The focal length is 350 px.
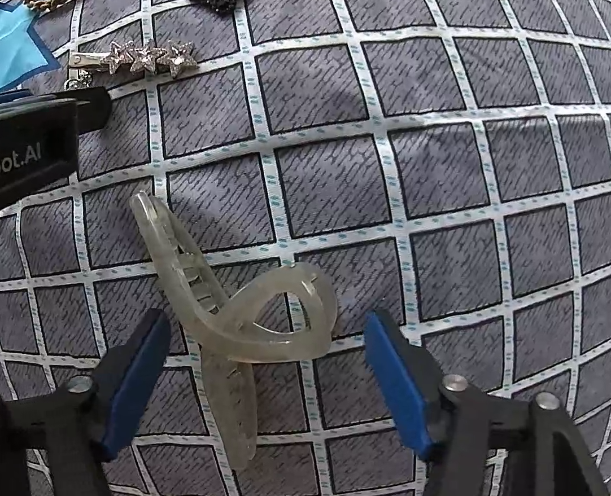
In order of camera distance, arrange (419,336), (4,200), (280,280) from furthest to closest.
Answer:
(419,336), (280,280), (4,200)

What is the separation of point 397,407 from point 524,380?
91 mm

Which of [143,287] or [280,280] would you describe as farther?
[143,287]

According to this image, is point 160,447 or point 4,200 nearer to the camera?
point 4,200

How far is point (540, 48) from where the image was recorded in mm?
120

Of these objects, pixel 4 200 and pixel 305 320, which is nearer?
pixel 4 200

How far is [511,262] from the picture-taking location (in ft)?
0.412

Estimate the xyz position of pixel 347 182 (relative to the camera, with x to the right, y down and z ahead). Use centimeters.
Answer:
(1.6, -2.4, 12.5)

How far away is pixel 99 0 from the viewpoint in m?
0.123

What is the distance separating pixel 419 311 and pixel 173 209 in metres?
0.102

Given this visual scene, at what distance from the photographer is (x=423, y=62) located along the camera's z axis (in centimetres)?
12.2

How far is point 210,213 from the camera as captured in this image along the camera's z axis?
12.6 centimetres

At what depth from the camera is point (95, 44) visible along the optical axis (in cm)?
12.5

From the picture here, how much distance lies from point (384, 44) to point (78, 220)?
0.151 meters

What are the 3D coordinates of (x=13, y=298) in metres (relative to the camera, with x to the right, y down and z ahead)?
(-0.148, 0.029, 0.131)

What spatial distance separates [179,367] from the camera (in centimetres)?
13.1

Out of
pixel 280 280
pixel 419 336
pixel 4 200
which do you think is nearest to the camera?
pixel 4 200

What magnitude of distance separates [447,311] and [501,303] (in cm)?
2.6

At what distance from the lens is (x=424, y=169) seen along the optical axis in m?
0.124

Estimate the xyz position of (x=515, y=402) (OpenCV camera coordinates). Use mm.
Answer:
(55, 40, 72)

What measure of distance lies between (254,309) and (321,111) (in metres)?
0.076

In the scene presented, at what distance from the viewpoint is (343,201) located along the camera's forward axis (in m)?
0.125

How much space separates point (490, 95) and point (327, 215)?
0.089 metres
